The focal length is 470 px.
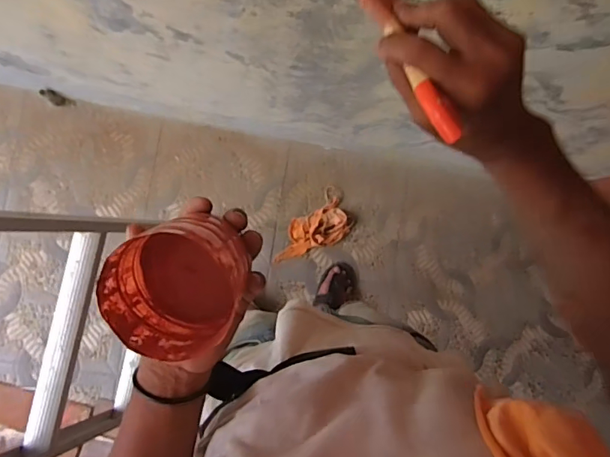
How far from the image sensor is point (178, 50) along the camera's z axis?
869 millimetres

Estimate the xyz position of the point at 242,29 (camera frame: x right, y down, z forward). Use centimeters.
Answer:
(-9.7, -31.2, 73.7)

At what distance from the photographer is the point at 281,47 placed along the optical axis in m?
0.75

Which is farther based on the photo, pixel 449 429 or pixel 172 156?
pixel 172 156

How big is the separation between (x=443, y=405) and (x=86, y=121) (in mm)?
1396

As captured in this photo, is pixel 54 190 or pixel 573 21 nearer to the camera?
pixel 573 21

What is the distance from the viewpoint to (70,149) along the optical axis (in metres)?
1.43

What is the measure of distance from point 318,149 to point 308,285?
0.43 meters

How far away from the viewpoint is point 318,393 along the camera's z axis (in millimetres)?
379

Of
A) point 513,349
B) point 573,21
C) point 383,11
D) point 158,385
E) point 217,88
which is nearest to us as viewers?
point 383,11

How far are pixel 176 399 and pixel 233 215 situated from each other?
0.551ft

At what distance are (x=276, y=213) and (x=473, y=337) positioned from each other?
2.479 ft

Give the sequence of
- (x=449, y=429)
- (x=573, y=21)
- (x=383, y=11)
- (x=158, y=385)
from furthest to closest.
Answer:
1. (x=573, y=21)
2. (x=158, y=385)
3. (x=383, y=11)
4. (x=449, y=429)

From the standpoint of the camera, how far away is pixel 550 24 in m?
0.55

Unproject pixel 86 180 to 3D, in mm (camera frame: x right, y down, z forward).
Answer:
(-665, -147, 1439)

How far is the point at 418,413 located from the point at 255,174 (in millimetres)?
1208

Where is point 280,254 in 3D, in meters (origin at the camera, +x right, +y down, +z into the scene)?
(-0.076, 0.083, 1.481)

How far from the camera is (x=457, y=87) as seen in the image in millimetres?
310

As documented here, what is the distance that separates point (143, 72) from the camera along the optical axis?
102.8cm

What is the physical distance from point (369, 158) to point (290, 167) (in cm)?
25.2

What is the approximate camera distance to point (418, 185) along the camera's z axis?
1.49m

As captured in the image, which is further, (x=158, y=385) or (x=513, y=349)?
(x=513, y=349)

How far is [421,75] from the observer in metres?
0.32
